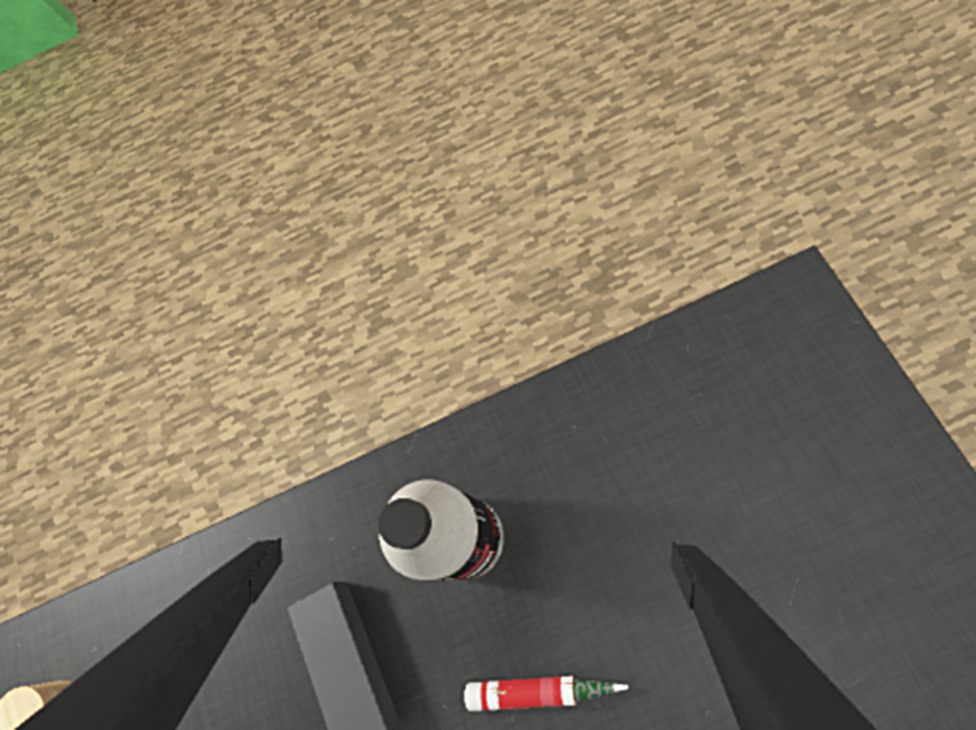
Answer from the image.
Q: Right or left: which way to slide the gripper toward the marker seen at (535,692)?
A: right
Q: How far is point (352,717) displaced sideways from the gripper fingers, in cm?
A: 11.0 centimetres to the left
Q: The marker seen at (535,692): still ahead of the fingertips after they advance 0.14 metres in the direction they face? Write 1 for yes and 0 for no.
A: 1
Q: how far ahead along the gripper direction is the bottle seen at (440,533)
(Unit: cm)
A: 24.1 centimetres
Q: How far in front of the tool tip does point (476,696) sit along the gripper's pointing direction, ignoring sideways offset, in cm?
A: 28.2 centimetres
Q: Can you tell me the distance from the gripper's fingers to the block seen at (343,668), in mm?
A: 411 millimetres
